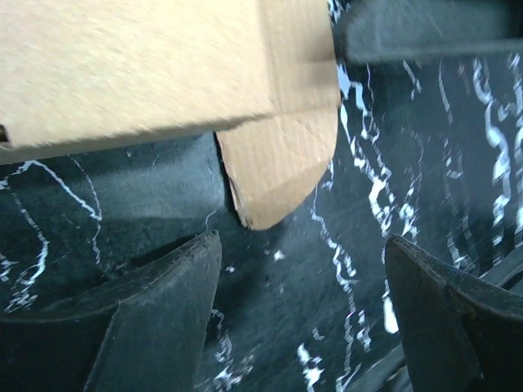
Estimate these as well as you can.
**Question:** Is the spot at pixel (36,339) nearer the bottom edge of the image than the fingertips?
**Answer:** Yes.

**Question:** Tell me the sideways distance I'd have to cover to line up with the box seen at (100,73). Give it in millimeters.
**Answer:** 42 mm left, more or less.

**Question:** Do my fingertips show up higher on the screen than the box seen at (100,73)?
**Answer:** No.

